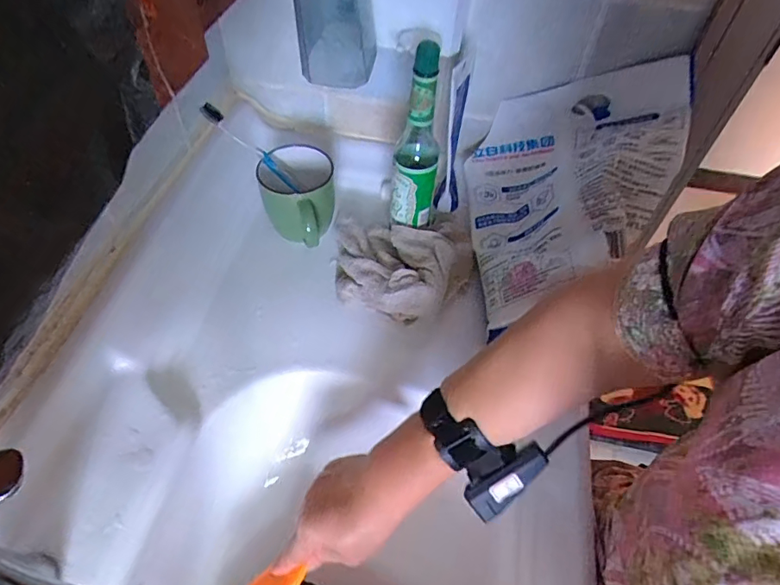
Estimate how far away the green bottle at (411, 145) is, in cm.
49.7
